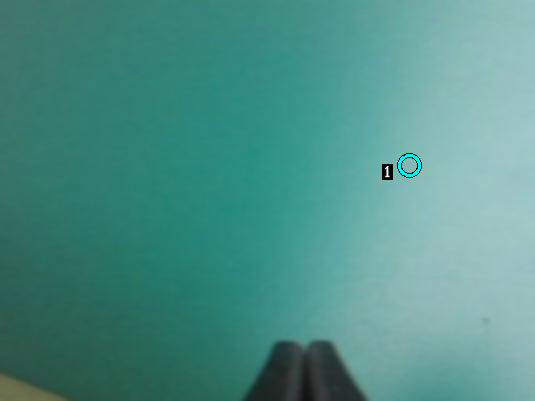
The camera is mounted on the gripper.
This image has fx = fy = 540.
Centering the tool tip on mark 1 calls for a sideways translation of 59 mm to the right.
